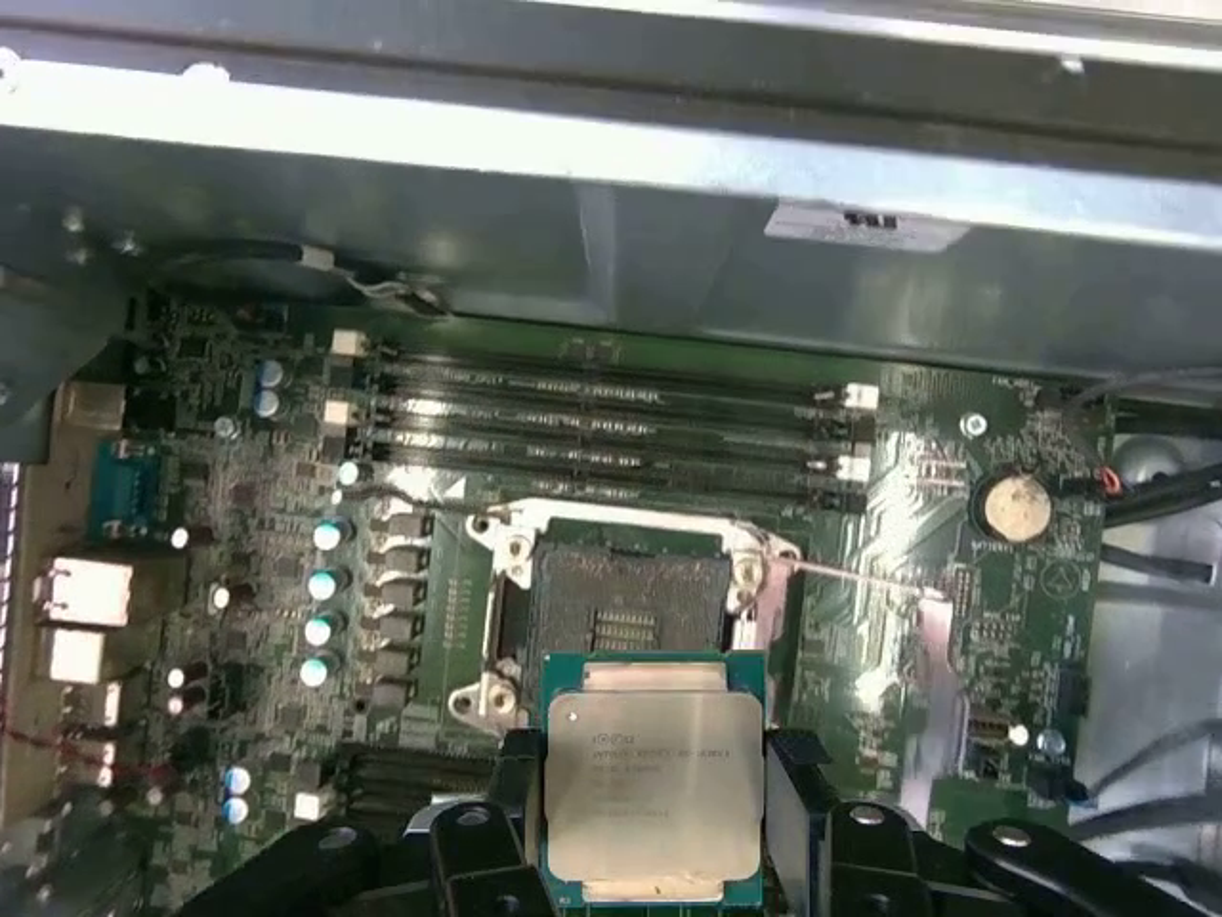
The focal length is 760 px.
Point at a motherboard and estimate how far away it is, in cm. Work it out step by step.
Location: (401, 507)
Edge pixels: (56, 600), (1084, 652)
Size in pixels = √((1084 - 56)² + (652 - 600)²) = 1029 px
Actual size ≈ 30.2 cm
Distance = focal length · actual size / size in pixels = 760 · 30.2 / 1029 = 22.3 cm
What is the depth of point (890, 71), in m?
0.08
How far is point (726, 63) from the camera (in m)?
0.08
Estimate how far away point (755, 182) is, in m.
0.08
